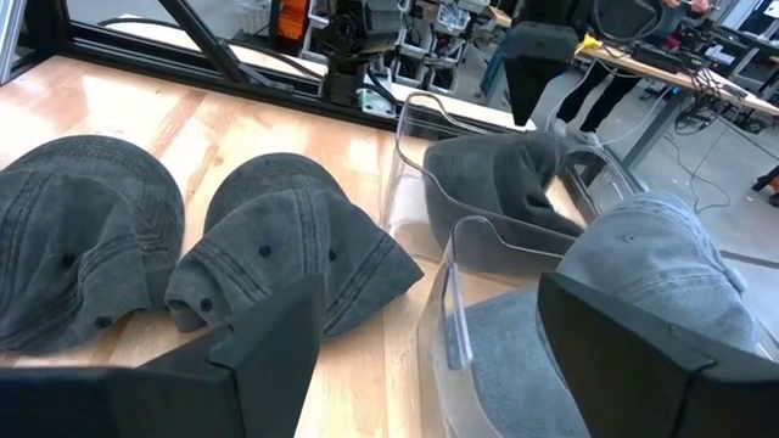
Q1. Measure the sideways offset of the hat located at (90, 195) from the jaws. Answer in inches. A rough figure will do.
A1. 8 inches left

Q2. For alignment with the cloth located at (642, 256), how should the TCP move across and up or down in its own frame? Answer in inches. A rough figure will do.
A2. 6 inches right and 2 inches down

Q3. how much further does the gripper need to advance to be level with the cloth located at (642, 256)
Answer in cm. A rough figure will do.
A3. 12 centimetres

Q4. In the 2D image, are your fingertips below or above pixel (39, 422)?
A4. above

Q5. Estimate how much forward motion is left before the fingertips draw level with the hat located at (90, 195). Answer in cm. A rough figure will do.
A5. 16 centimetres

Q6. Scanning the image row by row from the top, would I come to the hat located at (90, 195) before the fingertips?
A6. yes

